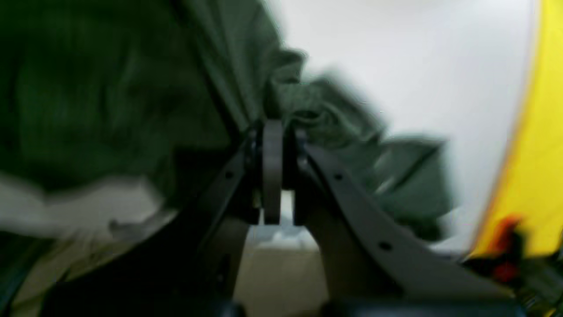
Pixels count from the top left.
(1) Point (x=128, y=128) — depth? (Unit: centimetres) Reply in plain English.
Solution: The range from the camera to point (x=128, y=128) is 16.6 centimetres.
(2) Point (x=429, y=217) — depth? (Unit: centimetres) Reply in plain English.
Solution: The range from the camera to point (x=429, y=217) is 25.4 centimetres.
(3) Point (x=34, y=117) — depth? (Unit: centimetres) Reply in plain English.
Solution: The range from the camera to point (x=34, y=117) is 14.9 centimetres.
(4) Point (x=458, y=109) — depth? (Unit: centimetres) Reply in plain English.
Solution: The range from the camera to point (x=458, y=109) is 25.3 centimetres.
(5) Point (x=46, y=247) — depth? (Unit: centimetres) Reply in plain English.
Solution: The range from the camera to point (x=46, y=247) is 17.0 centimetres.
